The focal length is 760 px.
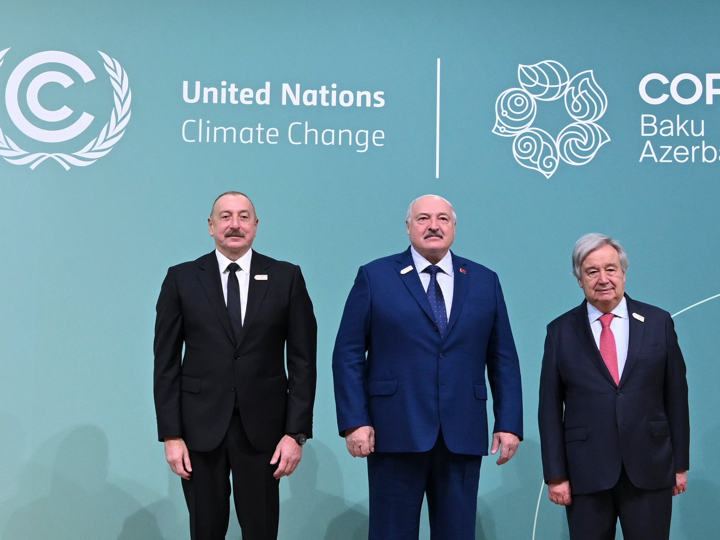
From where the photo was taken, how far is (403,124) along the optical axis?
3.95 m

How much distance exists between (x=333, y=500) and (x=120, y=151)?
6.87 feet

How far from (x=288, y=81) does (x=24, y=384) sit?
6.71 ft

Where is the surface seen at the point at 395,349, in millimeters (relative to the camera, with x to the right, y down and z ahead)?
(126, 285, 2703)

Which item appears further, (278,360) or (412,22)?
(412,22)

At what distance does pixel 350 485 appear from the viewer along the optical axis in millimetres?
3803

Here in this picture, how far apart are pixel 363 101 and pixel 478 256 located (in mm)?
1011

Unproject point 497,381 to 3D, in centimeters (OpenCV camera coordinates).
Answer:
(51, 41, 278)

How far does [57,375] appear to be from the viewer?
3.85 meters

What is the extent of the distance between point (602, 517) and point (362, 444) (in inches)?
34.0

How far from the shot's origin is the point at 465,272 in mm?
2823

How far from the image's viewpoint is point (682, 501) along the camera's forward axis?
376 centimetres

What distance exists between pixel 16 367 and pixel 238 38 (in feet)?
6.67

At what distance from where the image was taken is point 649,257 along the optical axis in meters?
3.87

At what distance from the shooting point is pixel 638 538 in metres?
2.54

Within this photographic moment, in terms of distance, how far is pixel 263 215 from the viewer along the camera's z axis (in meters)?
3.91

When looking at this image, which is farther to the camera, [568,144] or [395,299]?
[568,144]

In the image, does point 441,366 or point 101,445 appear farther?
point 101,445

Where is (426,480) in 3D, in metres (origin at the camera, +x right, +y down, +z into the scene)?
(0.24, 0.76, 2.73)

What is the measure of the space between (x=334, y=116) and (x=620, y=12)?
5.29 ft

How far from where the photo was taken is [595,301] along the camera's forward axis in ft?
8.87
